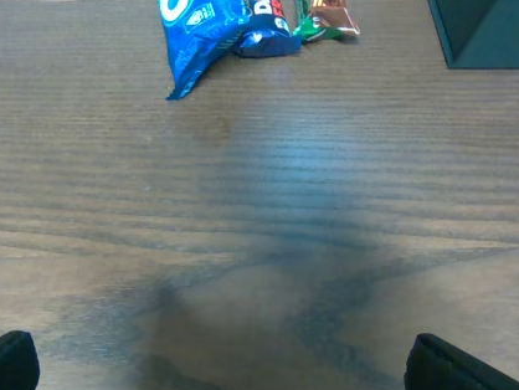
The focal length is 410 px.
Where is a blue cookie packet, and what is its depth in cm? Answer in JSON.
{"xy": [205, 14], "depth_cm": 19.6}
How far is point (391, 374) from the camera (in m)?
0.162
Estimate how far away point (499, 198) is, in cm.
19.3
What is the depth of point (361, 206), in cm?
19.4
